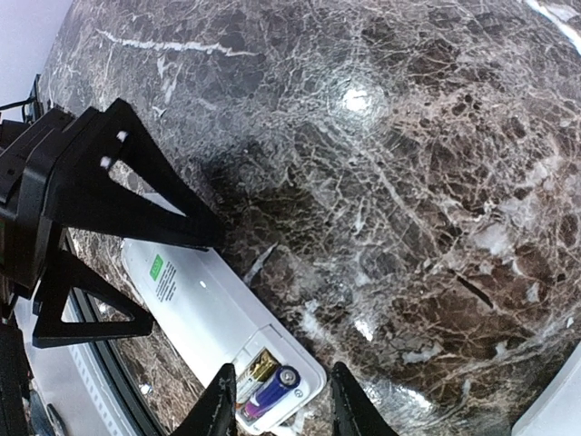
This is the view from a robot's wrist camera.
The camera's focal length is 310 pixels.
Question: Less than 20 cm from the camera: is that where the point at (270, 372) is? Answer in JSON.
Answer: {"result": true}

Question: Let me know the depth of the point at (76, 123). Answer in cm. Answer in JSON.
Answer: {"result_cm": 9.1}

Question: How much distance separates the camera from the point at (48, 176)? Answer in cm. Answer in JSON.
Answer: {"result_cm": 7.4}

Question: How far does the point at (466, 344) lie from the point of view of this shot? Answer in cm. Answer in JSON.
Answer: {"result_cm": 9.2}

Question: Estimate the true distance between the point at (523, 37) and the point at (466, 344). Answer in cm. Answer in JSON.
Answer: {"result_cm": 11.6}

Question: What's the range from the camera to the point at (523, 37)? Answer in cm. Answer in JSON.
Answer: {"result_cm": 7.8}

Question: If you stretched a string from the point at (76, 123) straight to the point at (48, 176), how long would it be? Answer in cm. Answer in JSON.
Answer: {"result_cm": 2.7}

